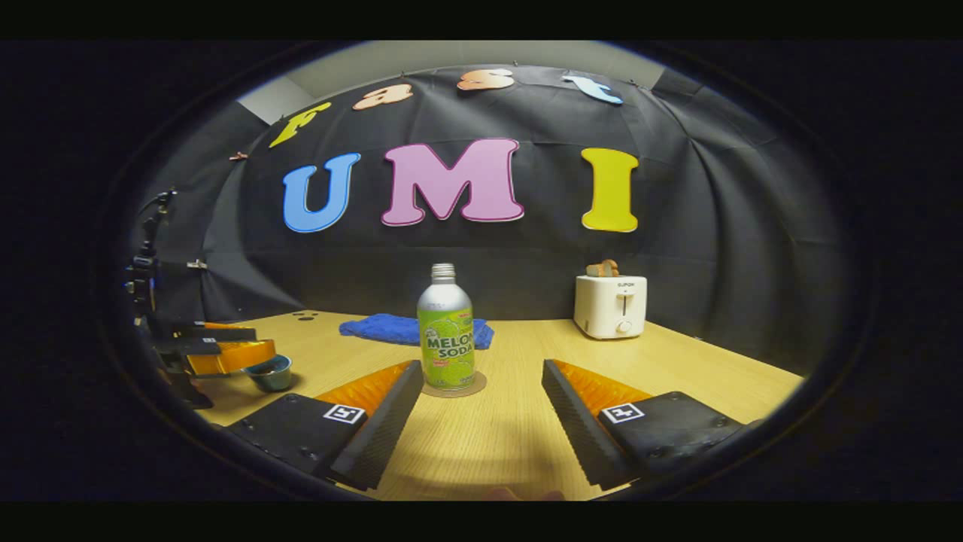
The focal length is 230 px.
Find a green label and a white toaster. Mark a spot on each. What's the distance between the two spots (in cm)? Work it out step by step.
Green label: pixel (446, 326), depth ≈ 24.0 cm
White toaster: pixel (610, 296), depth ≈ 38.4 cm
Gap in the image plane ≈ 28.5 cm
Depth gap = 38.4 − 24.0 = 14.4 cm
Distance = √(gap in the image plane² + depth gap²) = √(28.5² + 14.4²) = 31.9 cm
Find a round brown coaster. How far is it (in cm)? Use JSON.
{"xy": [479, 382], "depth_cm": 27.5}
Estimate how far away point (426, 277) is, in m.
0.572
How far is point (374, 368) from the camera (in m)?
0.299
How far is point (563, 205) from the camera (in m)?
0.504
